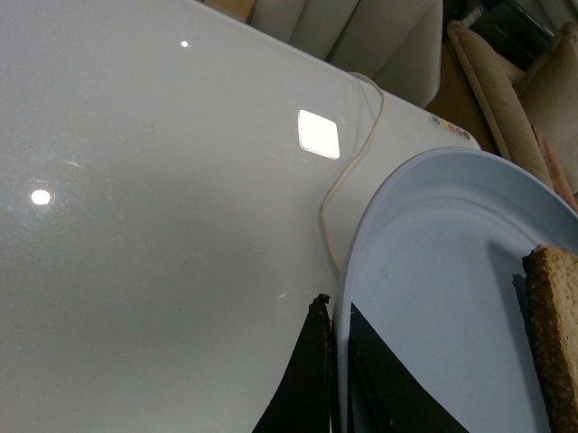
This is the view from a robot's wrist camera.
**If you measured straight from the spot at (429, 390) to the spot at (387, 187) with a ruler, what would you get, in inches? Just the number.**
2.6

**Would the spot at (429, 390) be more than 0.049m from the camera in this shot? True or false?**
true

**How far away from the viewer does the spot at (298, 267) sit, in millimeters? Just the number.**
434

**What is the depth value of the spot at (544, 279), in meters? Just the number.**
0.159

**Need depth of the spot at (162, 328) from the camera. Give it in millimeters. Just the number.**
324

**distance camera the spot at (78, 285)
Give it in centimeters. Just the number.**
30.4

